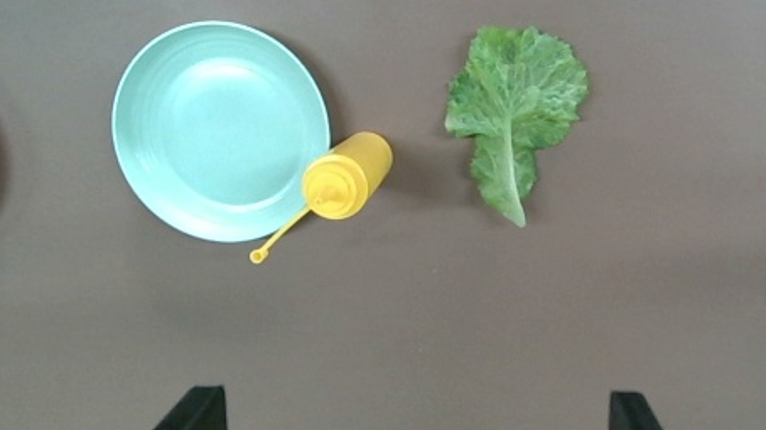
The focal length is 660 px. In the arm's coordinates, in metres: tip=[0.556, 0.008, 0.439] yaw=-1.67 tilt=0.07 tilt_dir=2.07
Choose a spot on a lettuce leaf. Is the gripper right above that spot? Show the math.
Lettuce leaf: at (520, 88)
Spot straight below the gripper: (476, 161)
Gap right in the image ≈ 0.039 m
Gap up in the image ≈ 0.064 m
Image right, in the arm's axes = (cos(yaw), sin(yaw)) = (cos(-1.67), sin(-1.67)) = (-0.099, -0.995)
Image up, in the arm's axes = (-sin(yaw), cos(yaw)) = (0.995, -0.099)
Move = gap right * image right + gap up * image up = 0.039 * (-0.099, -0.995) + 0.064 * (0.995, -0.099) = (0.060, -0.045) m
New position = tip + move = (0.556, 0.008) + (0.060, -0.045) = (0.616, -0.037) m
Length of the move = sqrt(0.060^2 + (-0.045)^2) = 0.075 m
Lined up (within 0.02 m)? 0.075 >= 0.02, so no
